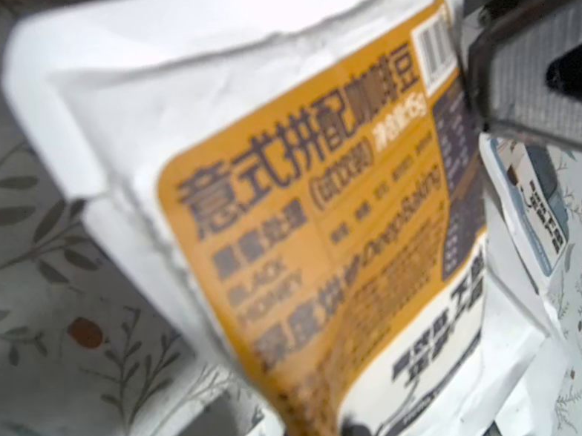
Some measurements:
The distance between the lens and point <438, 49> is 9.7 cm.
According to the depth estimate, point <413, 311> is 10.8 cm from the camera.
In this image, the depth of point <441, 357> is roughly 12.1 cm.
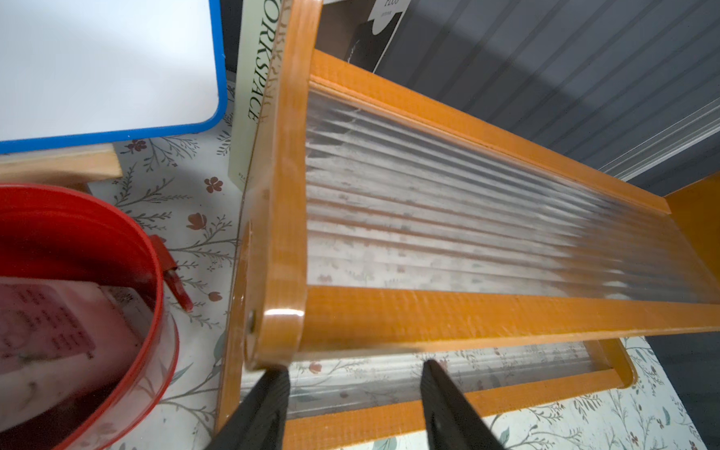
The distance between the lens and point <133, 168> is 23.0 cm.
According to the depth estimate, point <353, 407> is 22.6 cm from the camera.
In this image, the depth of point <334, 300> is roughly 8.9 cm.
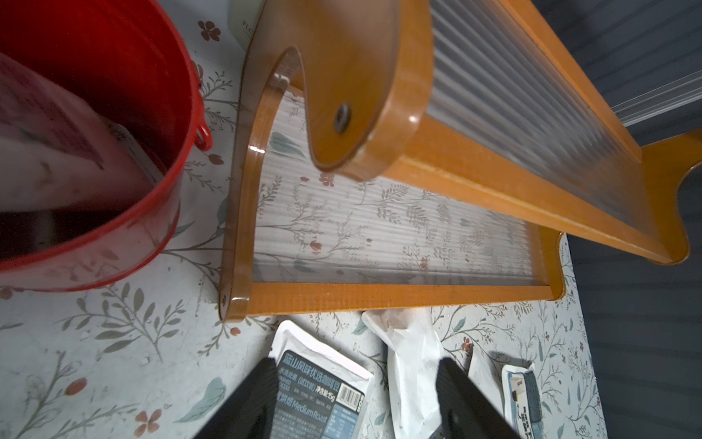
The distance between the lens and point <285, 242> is 21.3 cm.
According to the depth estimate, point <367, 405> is 22.8 cm from the camera.
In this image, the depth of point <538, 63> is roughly 17.6 cm.
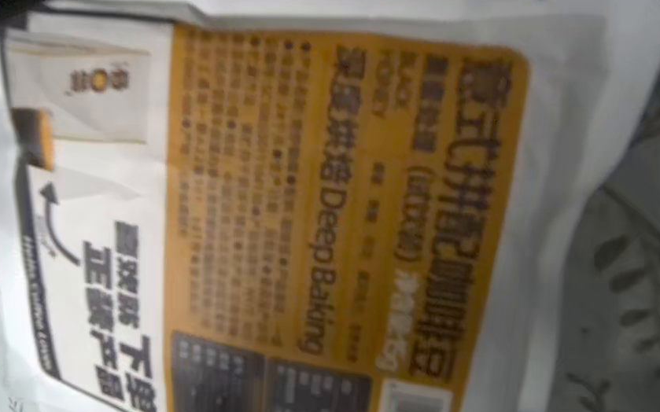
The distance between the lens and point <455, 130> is 7.9 cm.
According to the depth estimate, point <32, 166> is 8.9 cm from the camera.
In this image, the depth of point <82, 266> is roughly 9.4 cm.
